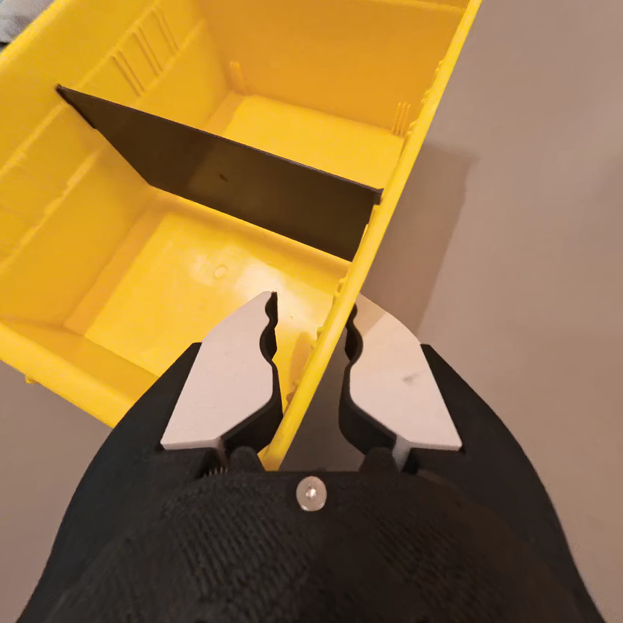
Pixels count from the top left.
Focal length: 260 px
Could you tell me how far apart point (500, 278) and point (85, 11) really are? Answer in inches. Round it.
12 inches.
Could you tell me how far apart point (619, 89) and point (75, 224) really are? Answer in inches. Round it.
17 inches.
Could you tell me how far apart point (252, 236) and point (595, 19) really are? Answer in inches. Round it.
15 inches.
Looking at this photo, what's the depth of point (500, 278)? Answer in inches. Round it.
7 inches.
